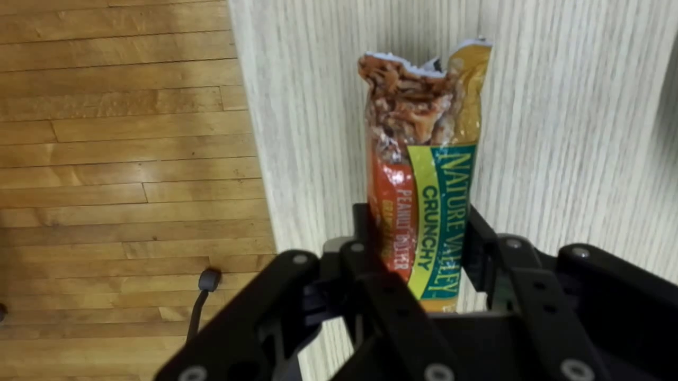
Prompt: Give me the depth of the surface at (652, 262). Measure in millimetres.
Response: around 202 mm

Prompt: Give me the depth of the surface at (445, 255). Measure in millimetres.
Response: around 147 mm

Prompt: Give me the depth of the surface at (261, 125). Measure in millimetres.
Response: around 176 mm

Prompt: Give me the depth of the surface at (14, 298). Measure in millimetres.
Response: around 1157 mm

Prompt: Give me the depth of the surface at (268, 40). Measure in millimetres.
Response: around 160 mm

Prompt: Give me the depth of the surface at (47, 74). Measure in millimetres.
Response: around 887 mm

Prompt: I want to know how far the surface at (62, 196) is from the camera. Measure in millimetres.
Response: around 1013 mm

